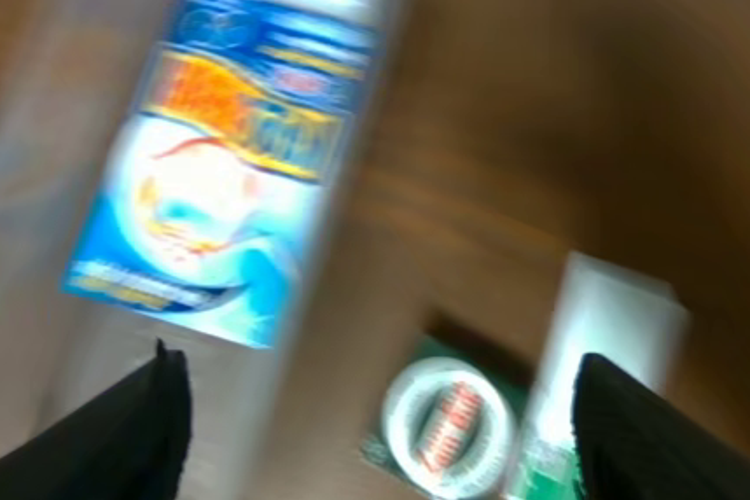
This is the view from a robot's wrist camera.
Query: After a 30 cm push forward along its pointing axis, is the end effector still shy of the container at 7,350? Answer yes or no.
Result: no
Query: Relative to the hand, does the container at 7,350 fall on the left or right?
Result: left
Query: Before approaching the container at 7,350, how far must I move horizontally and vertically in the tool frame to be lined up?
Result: 19.7 cm to the left, 12.9 cm down
